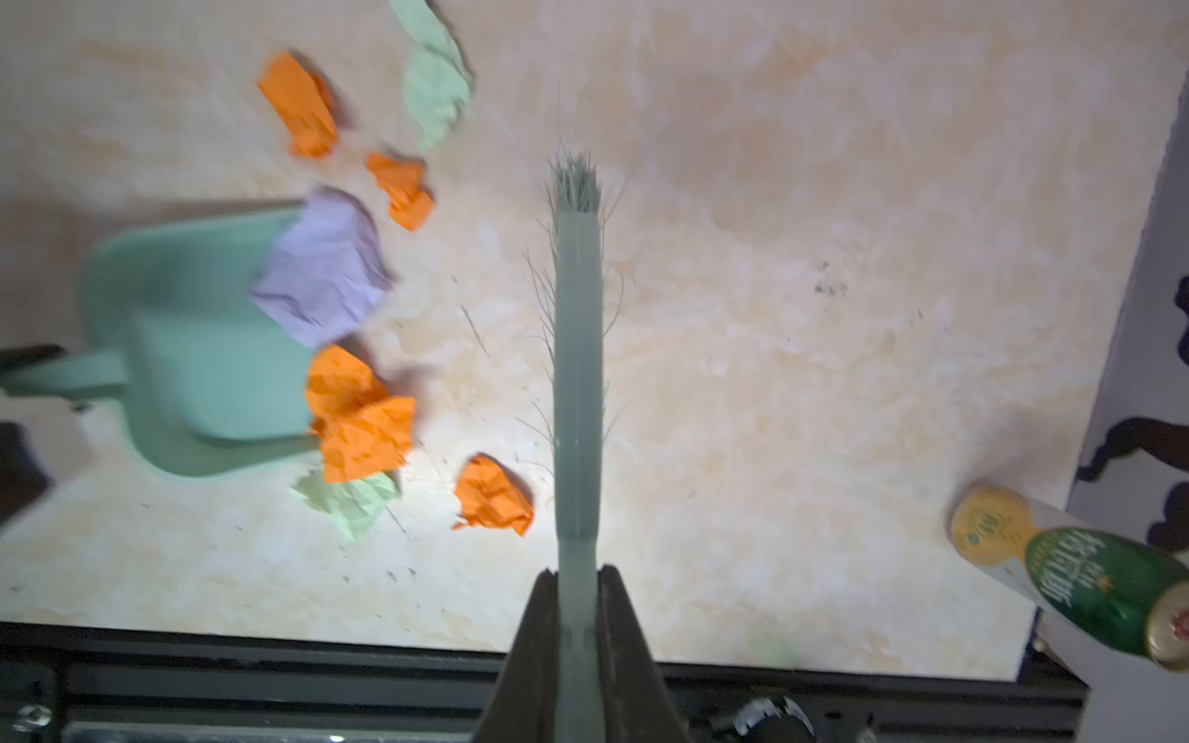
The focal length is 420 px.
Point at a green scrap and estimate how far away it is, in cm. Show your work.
Location: (435, 91)
Opposite edges: (404, 76), (466, 68)
Size in the image = sqrt((466 - 404)^2 + (76 - 68)^2) = 63 px
Actual size ≈ 3.9 cm
Depth = focal length * actual size / size in the image = 420 * 3.9 / 63 = 26.0 cm
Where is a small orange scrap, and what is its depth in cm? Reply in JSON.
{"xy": [361, 426], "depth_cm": 26.1}
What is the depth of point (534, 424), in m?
0.300
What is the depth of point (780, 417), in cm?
32.0
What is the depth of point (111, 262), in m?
0.246
